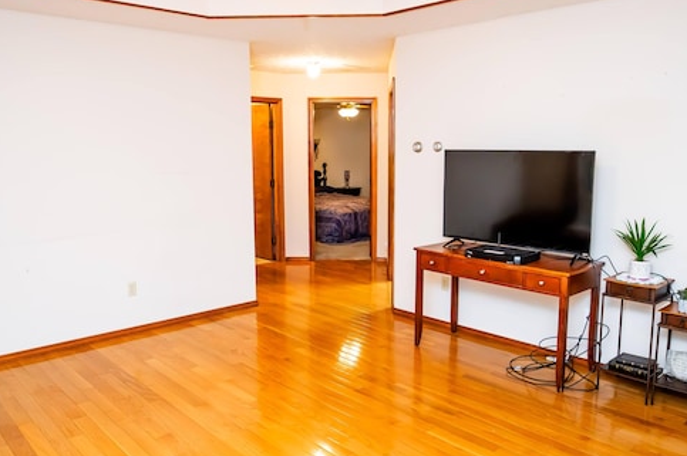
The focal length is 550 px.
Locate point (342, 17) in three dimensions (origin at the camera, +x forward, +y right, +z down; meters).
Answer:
(4.01, -0.01, -1.54)

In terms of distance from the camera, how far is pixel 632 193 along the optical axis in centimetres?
347

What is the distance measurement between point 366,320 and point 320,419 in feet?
6.00

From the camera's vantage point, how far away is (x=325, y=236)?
8.16 metres

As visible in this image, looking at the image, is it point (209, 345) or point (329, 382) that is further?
point (209, 345)

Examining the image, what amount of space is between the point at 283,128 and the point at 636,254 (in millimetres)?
4812

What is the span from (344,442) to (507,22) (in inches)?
120

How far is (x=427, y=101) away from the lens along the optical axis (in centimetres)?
453

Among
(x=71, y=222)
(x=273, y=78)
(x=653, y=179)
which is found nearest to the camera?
(x=653, y=179)

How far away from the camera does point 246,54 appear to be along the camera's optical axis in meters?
4.94

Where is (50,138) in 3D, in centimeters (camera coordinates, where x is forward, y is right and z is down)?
(396, -210, -64)

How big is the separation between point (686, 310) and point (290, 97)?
5261mm

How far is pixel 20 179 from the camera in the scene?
3.85m

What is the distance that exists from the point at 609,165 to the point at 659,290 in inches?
34.3

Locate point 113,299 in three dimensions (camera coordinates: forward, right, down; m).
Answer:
(4.37, -1.81, 0.56)

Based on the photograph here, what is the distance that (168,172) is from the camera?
457 centimetres

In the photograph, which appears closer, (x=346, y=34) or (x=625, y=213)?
(x=625, y=213)

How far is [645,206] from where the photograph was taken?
11.2ft

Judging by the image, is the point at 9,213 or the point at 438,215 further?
the point at 438,215

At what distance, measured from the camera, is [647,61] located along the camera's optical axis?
332cm

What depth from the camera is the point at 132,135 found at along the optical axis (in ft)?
14.3

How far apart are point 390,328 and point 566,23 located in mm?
2633

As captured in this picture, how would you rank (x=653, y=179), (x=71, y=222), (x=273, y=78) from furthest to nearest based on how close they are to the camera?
(x=273, y=78), (x=71, y=222), (x=653, y=179)
